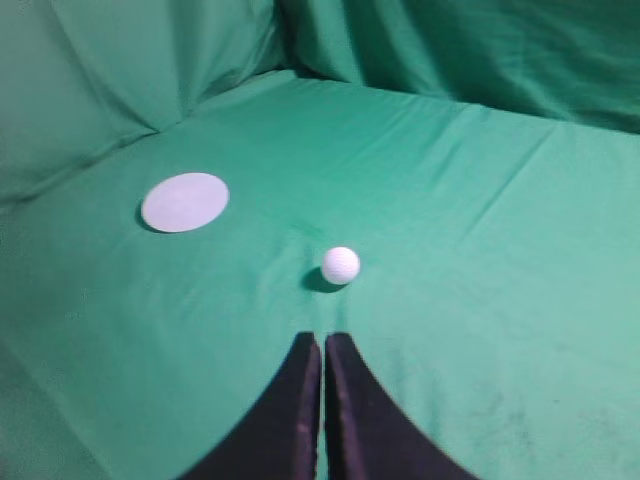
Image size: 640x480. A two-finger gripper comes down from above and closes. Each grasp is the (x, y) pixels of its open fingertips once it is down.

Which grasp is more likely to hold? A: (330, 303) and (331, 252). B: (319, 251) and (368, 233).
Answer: A

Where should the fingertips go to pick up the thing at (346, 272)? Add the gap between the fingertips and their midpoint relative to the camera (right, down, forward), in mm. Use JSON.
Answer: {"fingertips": [[314, 280], [369, 269]], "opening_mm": 60, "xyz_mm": [21, 57, 525]}

